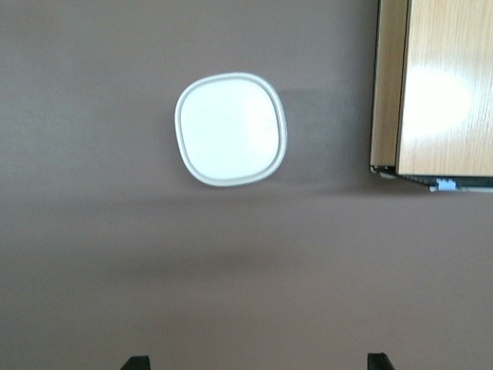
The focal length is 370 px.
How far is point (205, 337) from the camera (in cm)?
64.4
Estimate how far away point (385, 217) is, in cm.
59.5
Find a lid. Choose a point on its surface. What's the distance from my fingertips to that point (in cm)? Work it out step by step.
Where the fingertips would meet: pixel (262, 351), depth ≈ 15.5 cm
Lid: pixel (229, 120), depth ≈ 43.7 cm
Forward = object depth - fingertip depth = 43.7 - 15.5 = 28.2 cm
Right of the fingertips ≈ -5.7 cm
Down from the fingertips ≈ -18.0 cm
Distance = sqrt(forward^2 + right^2 + down^2) = sqrt(28.2^2 + (-5.7)^2 + (-18.0)^2) = 33.9 cm
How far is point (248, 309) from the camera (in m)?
0.632
